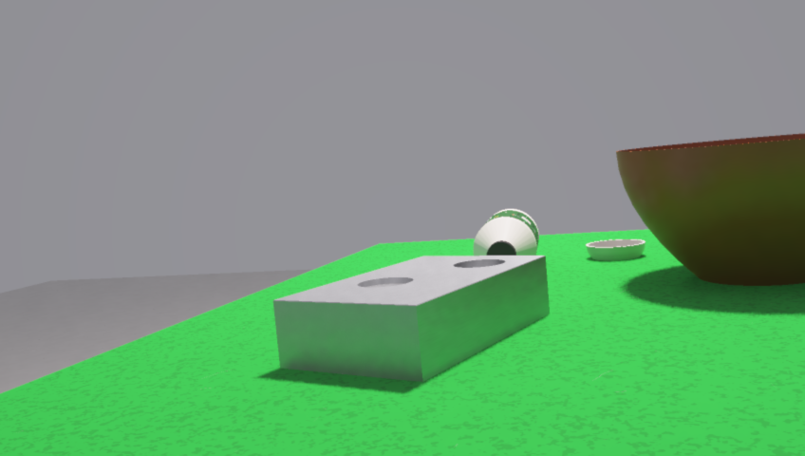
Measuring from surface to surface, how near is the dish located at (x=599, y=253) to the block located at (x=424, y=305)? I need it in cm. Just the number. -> 27.6
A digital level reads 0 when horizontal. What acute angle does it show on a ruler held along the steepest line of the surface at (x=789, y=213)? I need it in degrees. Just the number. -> 62
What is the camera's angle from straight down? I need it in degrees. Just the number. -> 85
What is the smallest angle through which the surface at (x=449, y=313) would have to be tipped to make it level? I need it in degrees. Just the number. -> 90
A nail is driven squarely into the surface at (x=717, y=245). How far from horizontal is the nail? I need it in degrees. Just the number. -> 35
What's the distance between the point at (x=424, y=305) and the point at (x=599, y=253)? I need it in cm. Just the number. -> 47.9
